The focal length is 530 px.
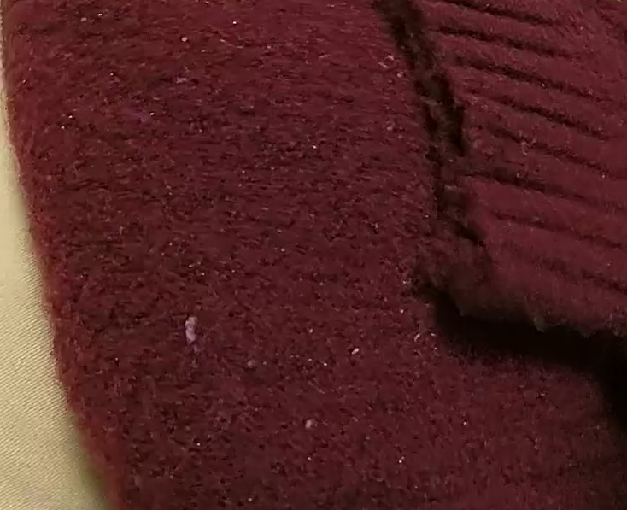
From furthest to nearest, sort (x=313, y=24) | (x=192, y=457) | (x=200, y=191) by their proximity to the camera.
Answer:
(x=313, y=24), (x=200, y=191), (x=192, y=457)

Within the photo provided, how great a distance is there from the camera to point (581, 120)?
0.13 metres

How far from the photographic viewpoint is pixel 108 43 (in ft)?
0.36

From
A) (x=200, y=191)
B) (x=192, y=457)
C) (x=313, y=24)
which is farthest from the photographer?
(x=313, y=24)

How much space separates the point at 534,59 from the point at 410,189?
0.190 feet

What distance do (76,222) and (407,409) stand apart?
7.3cm

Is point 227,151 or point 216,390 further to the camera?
point 227,151

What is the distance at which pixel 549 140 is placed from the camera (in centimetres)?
12.1

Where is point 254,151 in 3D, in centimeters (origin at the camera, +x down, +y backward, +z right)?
(-2.2, -11.0, -1.2)

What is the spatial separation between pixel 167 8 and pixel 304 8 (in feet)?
0.12

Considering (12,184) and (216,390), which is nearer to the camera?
(216,390)

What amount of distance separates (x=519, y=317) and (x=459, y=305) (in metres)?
0.01

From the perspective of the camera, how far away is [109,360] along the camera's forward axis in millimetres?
86

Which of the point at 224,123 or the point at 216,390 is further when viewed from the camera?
the point at 224,123

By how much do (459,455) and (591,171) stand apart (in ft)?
0.27

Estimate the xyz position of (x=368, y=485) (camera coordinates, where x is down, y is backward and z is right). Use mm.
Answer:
(40, -87, 11)

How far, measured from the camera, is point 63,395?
3.60 inches

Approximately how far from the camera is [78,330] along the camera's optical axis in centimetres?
8.7

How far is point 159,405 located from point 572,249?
0.312ft

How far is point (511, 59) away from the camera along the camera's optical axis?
126mm

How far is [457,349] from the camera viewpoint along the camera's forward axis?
0.11 m

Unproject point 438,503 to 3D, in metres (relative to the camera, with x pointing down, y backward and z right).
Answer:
(0.045, -0.091, 0.025)

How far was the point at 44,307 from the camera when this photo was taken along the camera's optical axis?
9.8 centimetres
